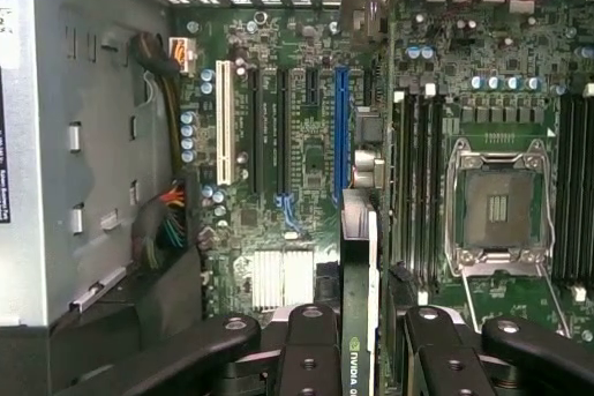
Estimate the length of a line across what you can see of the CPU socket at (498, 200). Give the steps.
Physical size ≈ 8.5 cm
Edges: (498, 151), (498, 268)
Size in the image = 268 − 151 = 117 px
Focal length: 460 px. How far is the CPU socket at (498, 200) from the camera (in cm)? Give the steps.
Depth = focal length × physical size / size in the image = 460 × 8.5 / 117 = 33.4 cm
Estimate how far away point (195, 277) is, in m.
0.30
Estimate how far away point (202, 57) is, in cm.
32.3
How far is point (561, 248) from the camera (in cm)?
33.3
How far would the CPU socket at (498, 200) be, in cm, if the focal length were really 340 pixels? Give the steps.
Depth = focal length × physical size / size in the image = 340 × 8.5 / 117 = 24.7 cm
